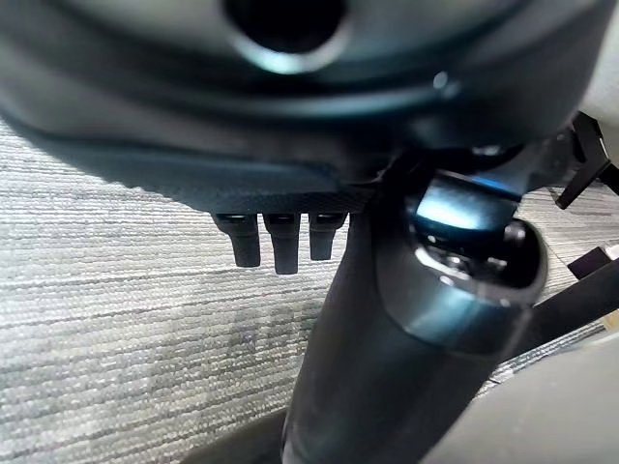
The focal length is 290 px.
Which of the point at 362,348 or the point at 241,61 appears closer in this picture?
the point at 241,61

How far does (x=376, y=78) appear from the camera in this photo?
0.146 ft

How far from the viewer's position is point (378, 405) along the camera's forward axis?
0.071m

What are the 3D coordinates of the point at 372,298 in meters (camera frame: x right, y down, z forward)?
(0.011, 0.011, 0.062)

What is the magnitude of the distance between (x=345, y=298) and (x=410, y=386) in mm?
24

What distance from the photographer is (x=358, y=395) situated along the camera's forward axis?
0.073 m

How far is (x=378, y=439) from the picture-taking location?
3.11 inches

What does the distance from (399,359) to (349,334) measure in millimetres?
13

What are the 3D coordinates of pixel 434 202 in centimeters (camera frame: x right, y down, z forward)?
(2.2, -0.8, 5.7)

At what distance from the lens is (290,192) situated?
7.2 cm

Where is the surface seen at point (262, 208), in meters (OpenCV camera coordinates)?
(-0.018, -0.011, 0.087)

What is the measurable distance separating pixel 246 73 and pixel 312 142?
0.58 inches

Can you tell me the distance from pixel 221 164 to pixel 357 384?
0.059m

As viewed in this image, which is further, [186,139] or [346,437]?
[346,437]

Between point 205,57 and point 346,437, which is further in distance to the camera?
point 346,437

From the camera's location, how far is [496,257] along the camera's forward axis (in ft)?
0.199

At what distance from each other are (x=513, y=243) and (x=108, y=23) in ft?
0.252

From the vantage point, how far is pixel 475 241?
2.36 inches

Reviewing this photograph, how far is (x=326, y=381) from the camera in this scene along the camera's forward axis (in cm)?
8.1

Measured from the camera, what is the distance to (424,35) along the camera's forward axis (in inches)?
1.59

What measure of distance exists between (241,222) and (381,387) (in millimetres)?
86
